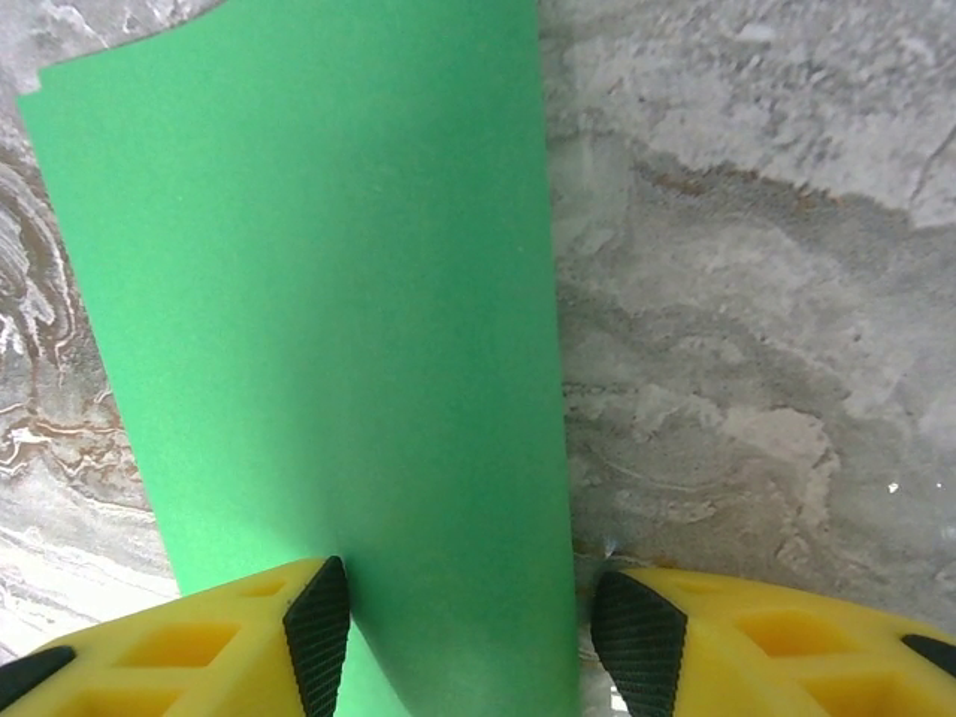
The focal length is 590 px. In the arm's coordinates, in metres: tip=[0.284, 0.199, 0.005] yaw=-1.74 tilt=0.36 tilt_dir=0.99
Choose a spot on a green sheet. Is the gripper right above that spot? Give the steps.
Green sheet: pixel (300, 187)
Spot straight below the gripper: (486, 579)
Error right in the picture ≈ -0.027 m
Error up in the picture ≈ 0.060 m
Picture right, in the arm's axes = (cos(yaw), sin(yaw)) = (cos(-1.74), sin(-1.74)) = (-0.168, -0.986)
Picture up, in the arm's axes = (-sin(yaw), cos(yaw)) = (0.986, -0.168)
Move = error right · picture right + error up · picture up = -0.027 · (-0.168, -0.986) + 0.060 · (0.986, -0.168) = (0.064, 0.017) m
Goal = tip + move = (0.284, 0.199) + (0.064, 0.017) = (0.348, 0.216) m
Length of the move = √(0.064² + 0.017²) = 0.066 m
Lined up (within 0.02 m)? 0.066 ≥ 0.02, so no
